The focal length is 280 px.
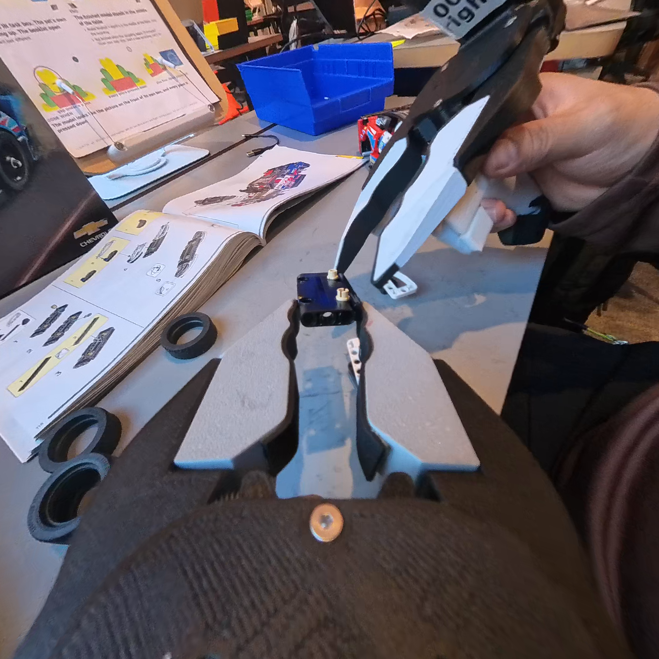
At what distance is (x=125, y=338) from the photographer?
0.757 feet

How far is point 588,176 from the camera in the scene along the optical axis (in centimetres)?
17.0

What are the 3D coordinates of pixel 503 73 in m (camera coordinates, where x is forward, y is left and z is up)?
(0.131, -0.083, 0.122)

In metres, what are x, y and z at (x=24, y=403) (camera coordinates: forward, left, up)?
(0.206, 0.227, -0.055)

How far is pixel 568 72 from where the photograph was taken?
0.53 metres

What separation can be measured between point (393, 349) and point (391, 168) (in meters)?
0.14

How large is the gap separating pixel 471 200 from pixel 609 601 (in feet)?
0.72

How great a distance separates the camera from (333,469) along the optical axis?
0.533ft

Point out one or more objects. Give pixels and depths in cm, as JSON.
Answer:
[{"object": "red model", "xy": [374, 135], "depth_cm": 38.7}, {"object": "grey table", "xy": [463, 321], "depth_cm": 21.9}, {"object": "black lego block", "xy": [327, 303], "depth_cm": 12.5}, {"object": "blue bin", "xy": [321, 85], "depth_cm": 72.1}, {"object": "open instruction booklet", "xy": [142, 267], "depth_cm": 28.7}]

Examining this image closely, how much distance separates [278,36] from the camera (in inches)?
73.89

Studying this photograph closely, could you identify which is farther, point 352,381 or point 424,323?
point 424,323

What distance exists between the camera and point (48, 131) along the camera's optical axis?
0.30 meters

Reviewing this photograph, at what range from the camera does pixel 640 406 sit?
0.19 m

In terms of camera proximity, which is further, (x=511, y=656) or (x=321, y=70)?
(x=321, y=70)

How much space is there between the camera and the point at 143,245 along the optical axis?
1.024ft

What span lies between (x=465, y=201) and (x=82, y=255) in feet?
1.49

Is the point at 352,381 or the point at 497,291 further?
the point at 497,291

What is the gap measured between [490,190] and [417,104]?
0.249 feet
